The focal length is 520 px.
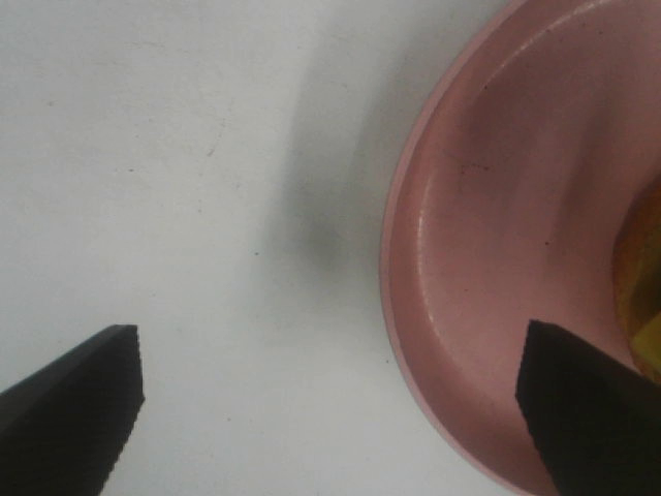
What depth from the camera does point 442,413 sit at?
191 millimetres

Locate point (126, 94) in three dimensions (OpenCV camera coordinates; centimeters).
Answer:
(-7.5, -4.9, 19.0)

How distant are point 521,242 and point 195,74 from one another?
0.137 metres

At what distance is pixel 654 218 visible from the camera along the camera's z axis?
7.23 inches

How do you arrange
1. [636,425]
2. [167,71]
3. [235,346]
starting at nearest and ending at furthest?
[636,425] → [167,71] → [235,346]

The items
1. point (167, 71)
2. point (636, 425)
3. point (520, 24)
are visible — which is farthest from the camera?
point (167, 71)

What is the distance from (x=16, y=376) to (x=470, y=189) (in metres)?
0.195

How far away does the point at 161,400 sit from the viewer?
0.213 m

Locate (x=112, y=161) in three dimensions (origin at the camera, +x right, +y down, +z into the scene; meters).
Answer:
(-0.082, -0.025, 0.194)

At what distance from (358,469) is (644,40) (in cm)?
19.9

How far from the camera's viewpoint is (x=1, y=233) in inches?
7.80

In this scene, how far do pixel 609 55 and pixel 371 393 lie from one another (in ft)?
0.513

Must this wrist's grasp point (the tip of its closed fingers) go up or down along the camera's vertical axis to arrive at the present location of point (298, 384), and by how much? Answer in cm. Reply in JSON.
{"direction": "down", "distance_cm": 3.3}

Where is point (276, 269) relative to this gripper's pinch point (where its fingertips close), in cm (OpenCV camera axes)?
(-2.2, -1.5, 8.3)

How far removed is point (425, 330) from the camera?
202 millimetres

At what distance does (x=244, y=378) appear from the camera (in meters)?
0.212

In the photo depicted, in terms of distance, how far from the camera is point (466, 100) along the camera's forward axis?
18.3 cm

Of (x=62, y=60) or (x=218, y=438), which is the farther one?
(x=218, y=438)

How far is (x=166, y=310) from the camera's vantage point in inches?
8.08

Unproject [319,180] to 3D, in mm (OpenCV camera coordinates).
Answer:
(-4, -18, 197)

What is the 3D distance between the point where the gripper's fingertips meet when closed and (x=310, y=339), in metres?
0.090

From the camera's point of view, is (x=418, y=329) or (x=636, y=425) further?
(x=418, y=329)

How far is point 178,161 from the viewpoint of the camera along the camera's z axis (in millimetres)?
195

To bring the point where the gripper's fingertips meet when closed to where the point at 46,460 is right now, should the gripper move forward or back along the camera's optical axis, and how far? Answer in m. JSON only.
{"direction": "back", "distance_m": 0.038}

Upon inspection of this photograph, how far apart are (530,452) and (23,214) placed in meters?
0.215

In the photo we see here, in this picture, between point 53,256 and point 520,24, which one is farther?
point 53,256

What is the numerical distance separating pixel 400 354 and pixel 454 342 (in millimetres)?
35
